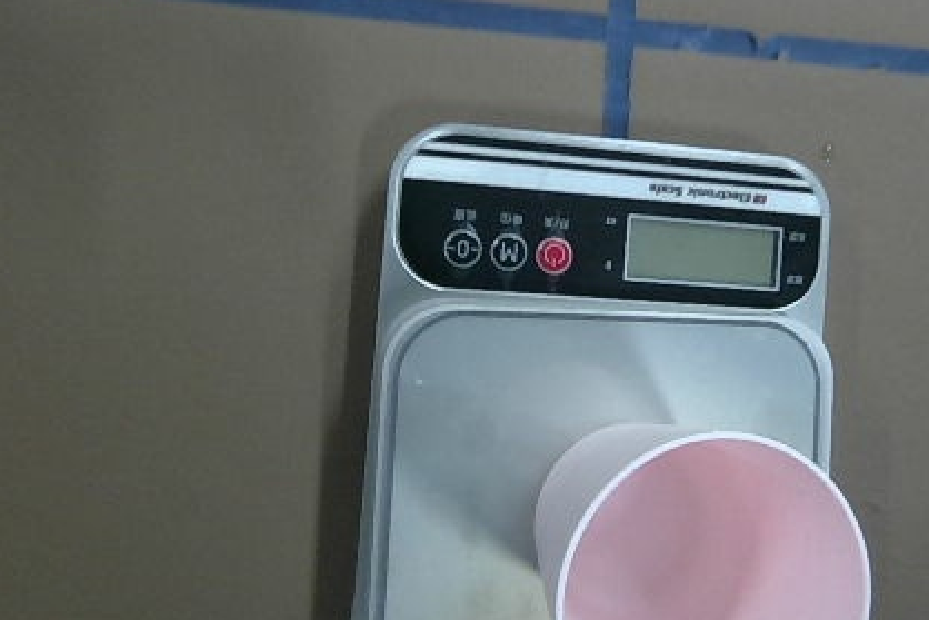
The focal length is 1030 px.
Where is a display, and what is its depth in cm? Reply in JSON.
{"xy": [670, 247], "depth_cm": 34.3}
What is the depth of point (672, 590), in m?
0.32
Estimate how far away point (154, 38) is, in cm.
32.6
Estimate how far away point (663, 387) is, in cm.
32.8
